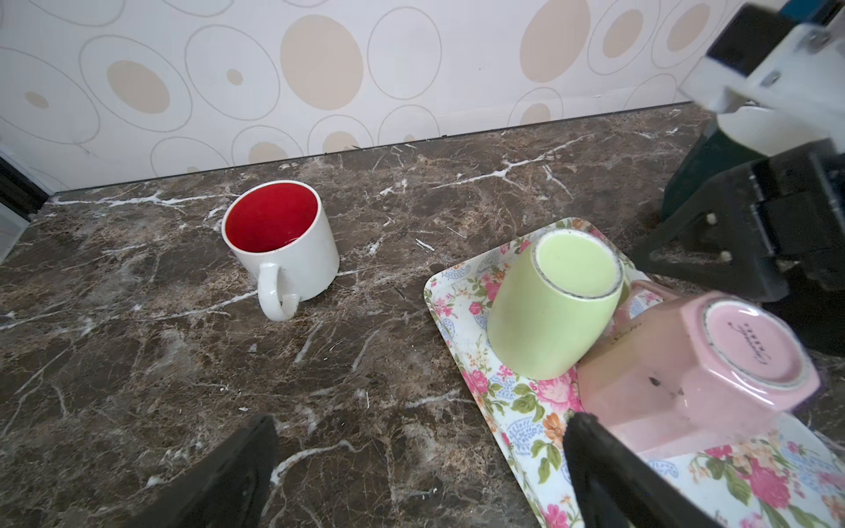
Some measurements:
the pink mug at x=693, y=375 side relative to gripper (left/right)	Right
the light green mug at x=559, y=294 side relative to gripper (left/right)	Right
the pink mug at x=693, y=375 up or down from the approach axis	Down
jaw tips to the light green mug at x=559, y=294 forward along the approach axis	9 centimetres
